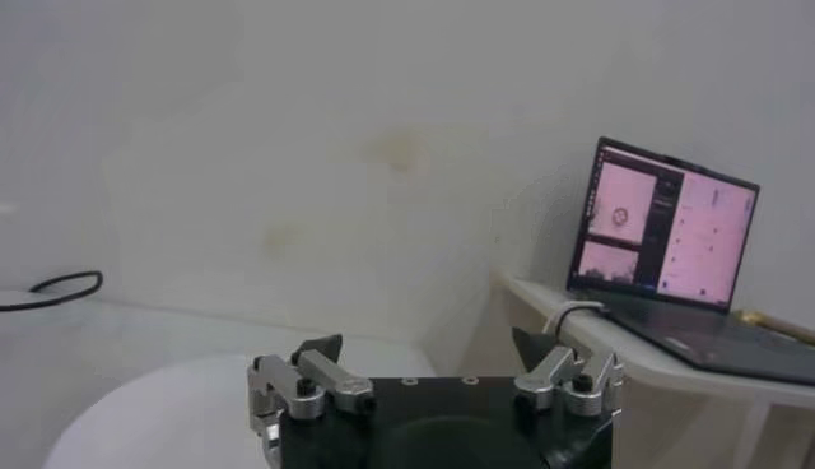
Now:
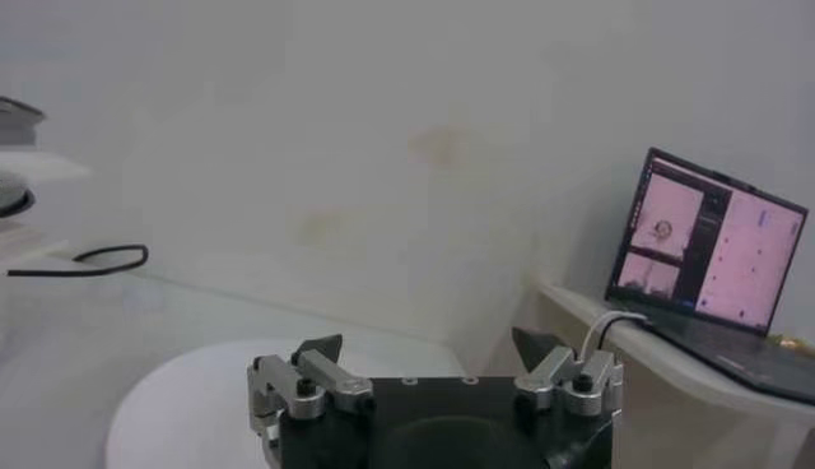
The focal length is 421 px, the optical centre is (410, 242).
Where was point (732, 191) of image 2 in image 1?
[684, 174]
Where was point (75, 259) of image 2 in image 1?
[31, 290]
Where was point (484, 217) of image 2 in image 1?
[443, 216]
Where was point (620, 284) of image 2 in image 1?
[581, 273]
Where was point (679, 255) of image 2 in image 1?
[637, 240]
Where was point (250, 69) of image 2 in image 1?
[194, 86]
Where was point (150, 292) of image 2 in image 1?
[110, 317]
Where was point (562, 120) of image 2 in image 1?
[513, 115]
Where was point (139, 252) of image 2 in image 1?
[94, 278]
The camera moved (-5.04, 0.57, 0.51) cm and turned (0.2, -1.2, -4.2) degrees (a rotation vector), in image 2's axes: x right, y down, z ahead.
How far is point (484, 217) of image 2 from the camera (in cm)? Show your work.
Match in image 1: (443, 216)
Lens distortion: small
Corrected for the turn = (443, 216) rotated by (-0.2, 1.2, 4.2) degrees = (454, 220)
Disparity in x = 454 - 484 = -30 px
Pixels from centre = 454 - 410 = 44 px
Depth = (focal length · move right - pixels from centre · move ahead) / disparity = (421 · (-5.04) - 44 · 0.51) / (-30) = (-2121.84 - 22.44) / (-30) = -2144.28 / (-30) = 71.5 cm
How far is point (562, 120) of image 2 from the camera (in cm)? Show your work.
Match in image 1: (513, 115)
Lens distortion: small
Corrected for the turn = (513, 115) rotated by (-0.2, 1.2, 4.2) degrees = (531, 124)
Disparity in x = 531 - 562 = -31 px
Pixels from centre = 531 - 410 = 121 px
Depth = (focal length · move right - pixels from centre · move ahead) / disparity = (421 · (-5.04) - 121 · 0.51) / (-31) = (-2121.84 - 61.71) / (-31) = -2183.55 / (-31) = 70.4 cm
